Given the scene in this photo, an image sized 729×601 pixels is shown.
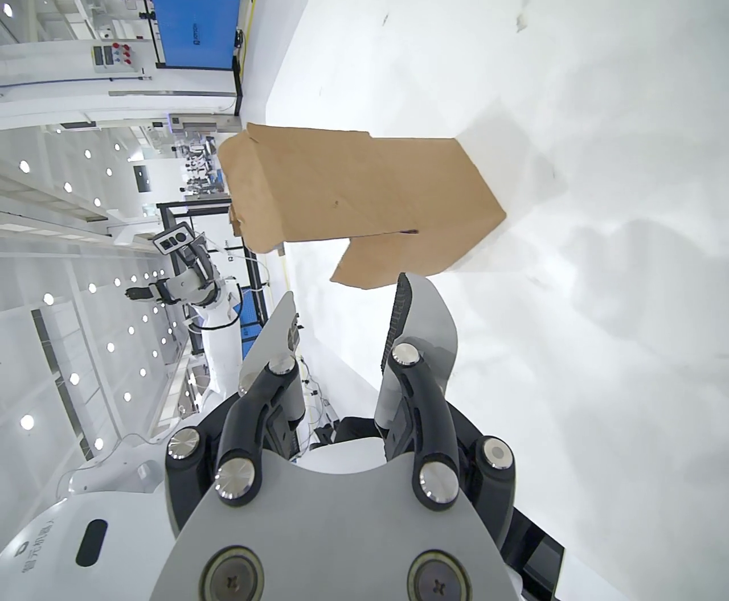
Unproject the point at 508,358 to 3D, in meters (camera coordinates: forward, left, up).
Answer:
(0.208, -0.120, -0.055)

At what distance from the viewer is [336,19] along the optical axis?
338mm

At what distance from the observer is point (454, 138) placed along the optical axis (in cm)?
21.2

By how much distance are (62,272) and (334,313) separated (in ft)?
16.69

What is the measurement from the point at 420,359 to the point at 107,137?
599.9 centimetres

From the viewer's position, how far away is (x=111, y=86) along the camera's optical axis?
2.30 m

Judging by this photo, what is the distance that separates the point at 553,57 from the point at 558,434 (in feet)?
0.77

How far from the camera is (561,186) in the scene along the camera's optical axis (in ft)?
0.49

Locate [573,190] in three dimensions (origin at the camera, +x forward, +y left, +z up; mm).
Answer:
(145, -123, 55)

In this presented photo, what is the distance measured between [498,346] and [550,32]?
8.05 inches

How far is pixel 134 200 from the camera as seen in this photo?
4.35 m

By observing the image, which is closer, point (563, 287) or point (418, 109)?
point (563, 287)

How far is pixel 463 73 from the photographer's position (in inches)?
7.58

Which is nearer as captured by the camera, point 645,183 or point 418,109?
point 645,183

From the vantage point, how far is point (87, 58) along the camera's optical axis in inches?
81.91

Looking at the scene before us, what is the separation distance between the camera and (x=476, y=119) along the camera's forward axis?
193 mm

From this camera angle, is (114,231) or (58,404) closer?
(58,404)
